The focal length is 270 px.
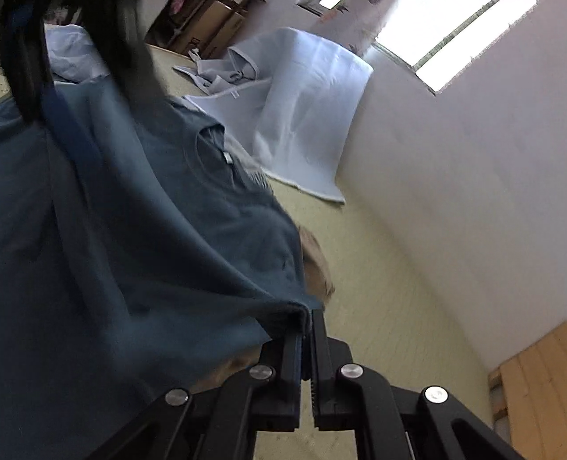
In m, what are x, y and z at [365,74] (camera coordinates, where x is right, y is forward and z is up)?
(0.304, 0.905, 0.612)

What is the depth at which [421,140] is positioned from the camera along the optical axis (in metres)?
0.943

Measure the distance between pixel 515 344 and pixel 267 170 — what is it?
3.977 feet

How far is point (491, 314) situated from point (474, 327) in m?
0.093

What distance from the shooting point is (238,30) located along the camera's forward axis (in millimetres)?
1290

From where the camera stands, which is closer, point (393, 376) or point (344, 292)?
point (393, 376)

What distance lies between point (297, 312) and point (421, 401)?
63 millimetres

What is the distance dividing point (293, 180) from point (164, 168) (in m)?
0.439

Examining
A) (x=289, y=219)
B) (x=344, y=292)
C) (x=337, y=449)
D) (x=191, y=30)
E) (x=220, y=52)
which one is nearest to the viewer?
(x=337, y=449)

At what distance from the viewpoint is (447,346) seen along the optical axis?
2.267 ft

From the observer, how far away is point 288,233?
37.5 centimetres

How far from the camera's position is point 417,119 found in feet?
3.086

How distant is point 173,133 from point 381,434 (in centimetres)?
42.0

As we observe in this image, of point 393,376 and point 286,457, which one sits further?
point 393,376

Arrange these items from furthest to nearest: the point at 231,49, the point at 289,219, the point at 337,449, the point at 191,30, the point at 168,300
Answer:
the point at 191,30, the point at 231,49, the point at 289,219, the point at 337,449, the point at 168,300

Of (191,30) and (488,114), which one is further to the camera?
(191,30)

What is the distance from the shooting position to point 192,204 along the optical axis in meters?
0.346

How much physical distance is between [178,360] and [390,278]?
2.238ft

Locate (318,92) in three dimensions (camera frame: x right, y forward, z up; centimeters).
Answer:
(10.4, 79.0, 44.5)

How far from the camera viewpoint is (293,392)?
71 millimetres

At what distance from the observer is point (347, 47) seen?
0.962 meters

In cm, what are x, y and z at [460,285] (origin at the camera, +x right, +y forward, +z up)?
(70.9, 90.9, -21.3)

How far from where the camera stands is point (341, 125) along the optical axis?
92.8cm
